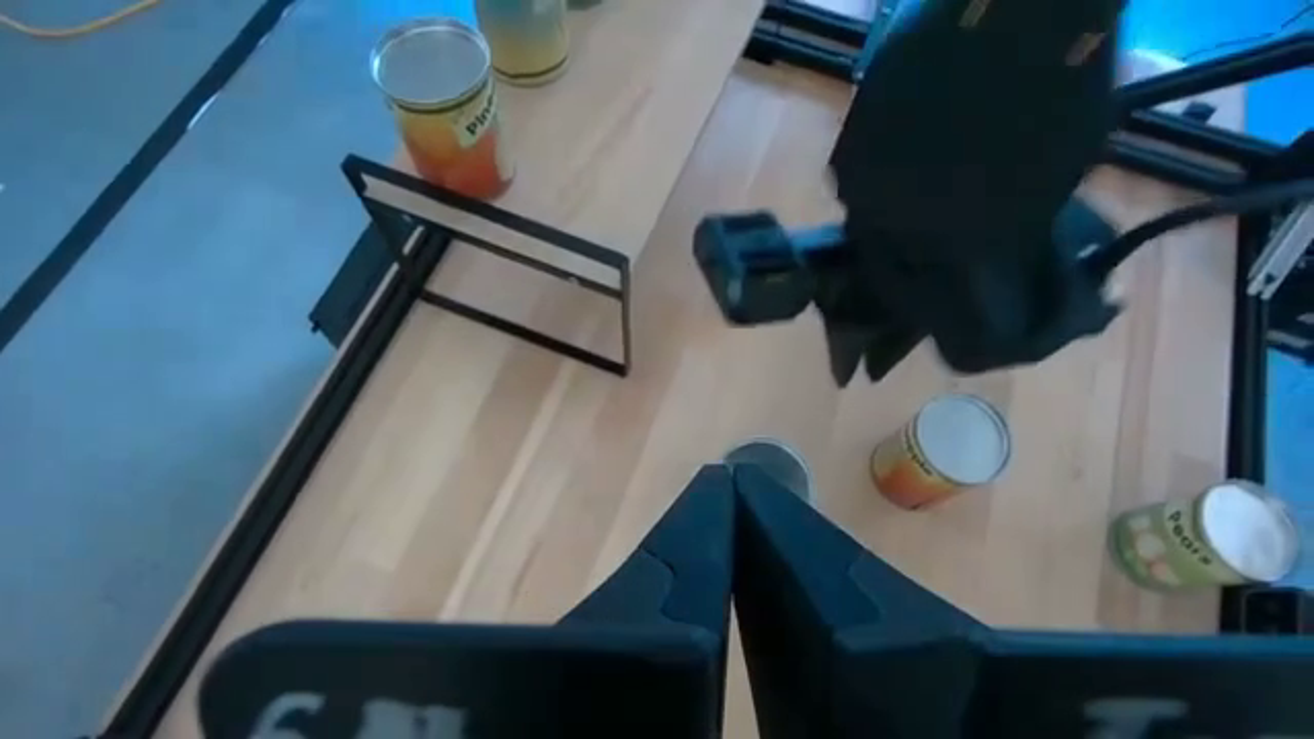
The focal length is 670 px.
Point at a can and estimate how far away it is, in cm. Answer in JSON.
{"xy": [432, 58], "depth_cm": 38.8}
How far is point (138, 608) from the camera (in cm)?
124.7
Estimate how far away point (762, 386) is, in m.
0.58
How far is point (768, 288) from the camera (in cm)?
26.1
